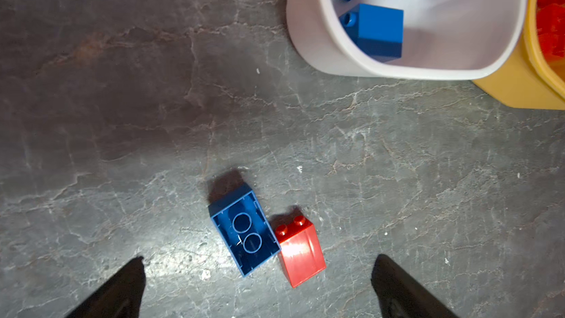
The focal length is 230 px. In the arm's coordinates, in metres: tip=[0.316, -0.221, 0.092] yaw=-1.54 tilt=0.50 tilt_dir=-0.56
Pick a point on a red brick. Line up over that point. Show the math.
Red brick: pixel (301, 255)
Going straight down, the gripper lands at: (228, 213)
Offset right in the image ≈ 0.057 m
Offset up in the image ≈ -0.039 m
Image right, in the arm's axes = (cos(yaw), sin(yaw)) = (cos(-1.54), sin(-1.54)) = (0.031, -1.000)
Image up, in the arm's axes = (-sin(yaw), cos(yaw)) = (1.000, 0.031)
Move = offset right × image right + offset up × image up = 0.057 × (0.031, -1.000) + (-0.039) × (1.000, 0.031) = (-0.037, -0.058) m
Goal = tip + move = (0.316, -0.221) + (-0.037, -0.058) = (0.279, -0.279) m
Distance to move = √((-0.037)² + (-0.058)²) = 0.069 m
Lined up to begin with (within 0.02 m)? 0.069 ≥ 0.02, so no
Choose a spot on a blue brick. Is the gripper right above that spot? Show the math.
Blue brick: pixel (244, 236)
Going straight down, the gripper lands at: (228, 213)
Offset right in the image ≈ 0.011 m
Offset up in the image ≈ -0.016 m
Image right, in the arm's axes = (cos(yaw), sin(yaw)) = (cos(-1.54), sin(-1.54)) = (0.031, -1.000)
Image up, in the arm's axes = (-sin(yaw), cos(yaw)) = (1.000, 0.031)
Move = offset right × image right + offset up × image up = 0.011 × (0.031, -1.000) + (-0.016) × (1.000, 0.031) = (-0.016, -0.011) m
Goal = tip + move = (0.316, -0.221) + (-0.016, -0.011) = (0.300, -0.232) m
Distance to move = √((-0.016)² + (-0.011)²) = 0.019 m
Lined up (within 0.02 m)? 0.019 < 0.02, so yes
